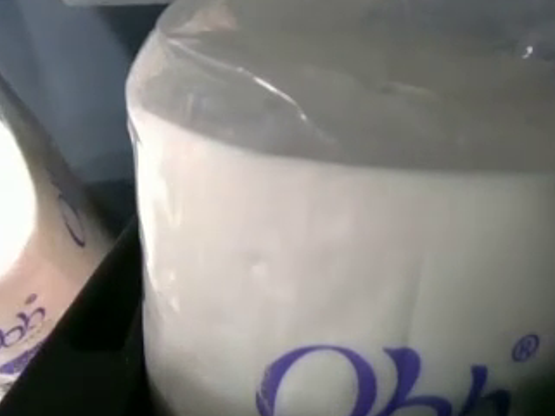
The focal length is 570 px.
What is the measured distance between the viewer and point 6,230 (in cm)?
17.1

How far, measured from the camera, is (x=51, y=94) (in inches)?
17.21

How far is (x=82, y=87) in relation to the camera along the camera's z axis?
0.44 metres

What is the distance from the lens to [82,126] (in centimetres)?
41.7

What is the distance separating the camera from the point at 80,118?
1.384ft

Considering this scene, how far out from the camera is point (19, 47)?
0.47m
